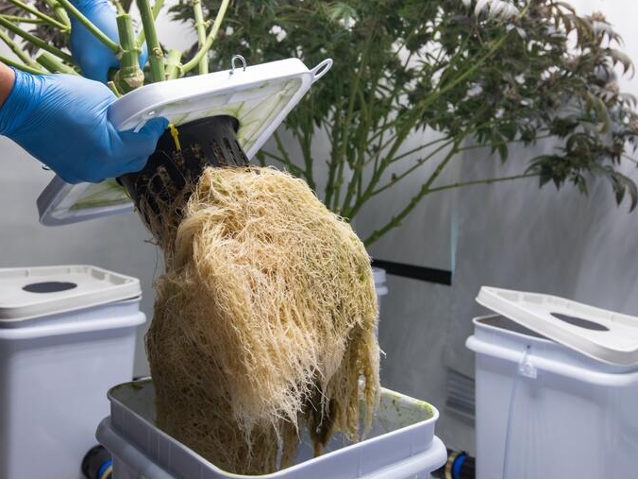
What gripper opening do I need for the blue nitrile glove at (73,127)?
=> 0.097 m
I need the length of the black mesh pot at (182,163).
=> 0.137 m
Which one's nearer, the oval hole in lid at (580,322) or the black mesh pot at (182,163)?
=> the black mesh pot
